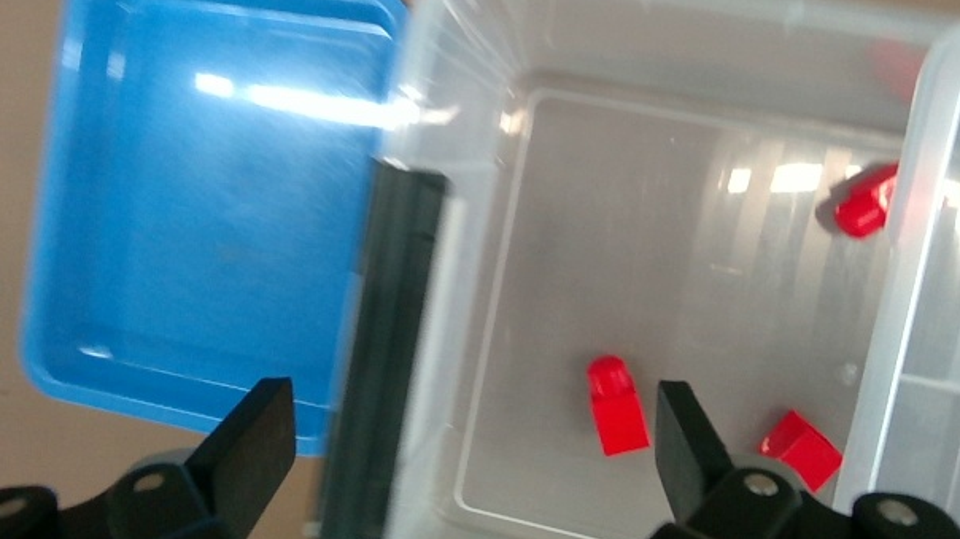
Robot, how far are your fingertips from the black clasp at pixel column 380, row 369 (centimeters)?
12.1

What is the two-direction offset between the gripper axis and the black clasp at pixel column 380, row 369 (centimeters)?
left by 4.9 / down by 3.0

